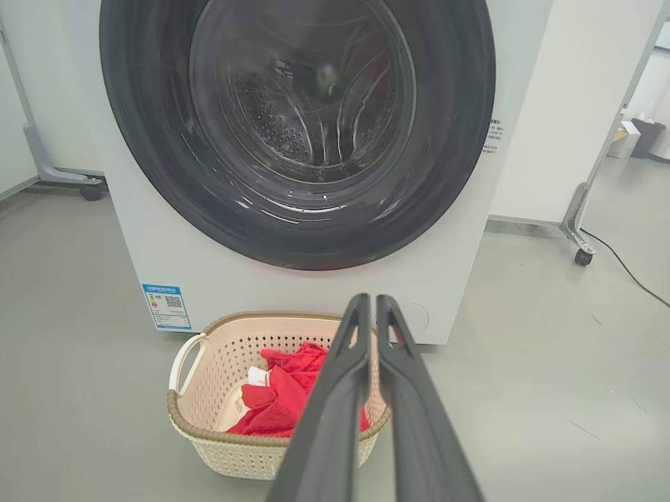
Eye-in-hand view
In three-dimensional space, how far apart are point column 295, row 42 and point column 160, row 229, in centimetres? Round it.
~33 cm
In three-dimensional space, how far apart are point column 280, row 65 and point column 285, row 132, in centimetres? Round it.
~8 cm
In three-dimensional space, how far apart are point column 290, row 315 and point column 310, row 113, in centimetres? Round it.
~30 cm
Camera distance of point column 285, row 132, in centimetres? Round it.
~46 cm
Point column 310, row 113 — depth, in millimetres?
~448 mm
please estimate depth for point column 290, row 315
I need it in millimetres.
~538 mm
